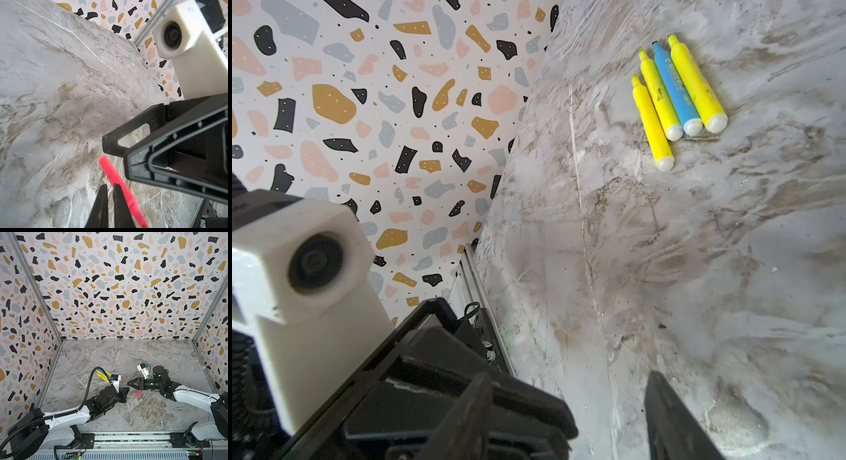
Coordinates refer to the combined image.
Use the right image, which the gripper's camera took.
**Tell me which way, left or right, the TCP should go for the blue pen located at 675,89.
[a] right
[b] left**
a

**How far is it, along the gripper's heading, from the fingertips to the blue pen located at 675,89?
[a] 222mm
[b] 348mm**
a

